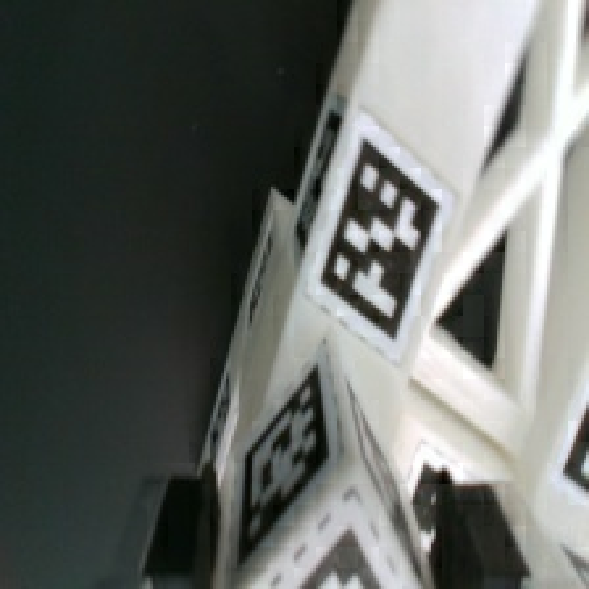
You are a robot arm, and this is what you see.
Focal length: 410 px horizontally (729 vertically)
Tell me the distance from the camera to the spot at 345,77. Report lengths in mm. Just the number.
96
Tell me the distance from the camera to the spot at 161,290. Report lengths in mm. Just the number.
188
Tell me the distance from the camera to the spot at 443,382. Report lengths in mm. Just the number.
119
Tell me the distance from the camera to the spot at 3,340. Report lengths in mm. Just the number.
185
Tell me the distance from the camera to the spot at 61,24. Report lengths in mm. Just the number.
166
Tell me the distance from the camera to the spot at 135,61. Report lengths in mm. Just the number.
171
